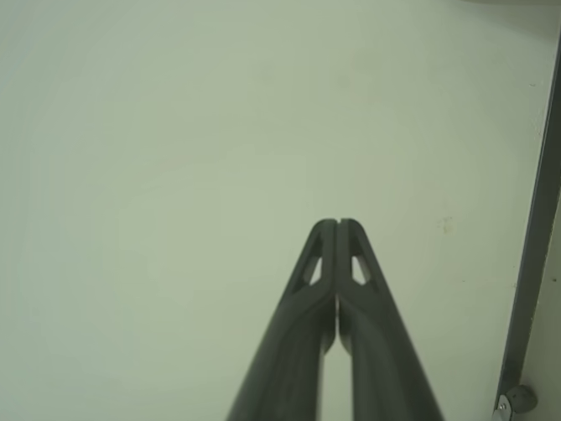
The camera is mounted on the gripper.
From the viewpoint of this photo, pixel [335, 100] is 0.58 meters away.
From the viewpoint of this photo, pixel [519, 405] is 0.78 meters away.
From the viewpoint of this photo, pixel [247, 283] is 0.71 meters away.
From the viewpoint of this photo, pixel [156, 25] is 0.54 meters away.
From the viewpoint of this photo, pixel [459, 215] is 0.66 meters away.
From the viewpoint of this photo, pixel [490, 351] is 0.80 meters away.
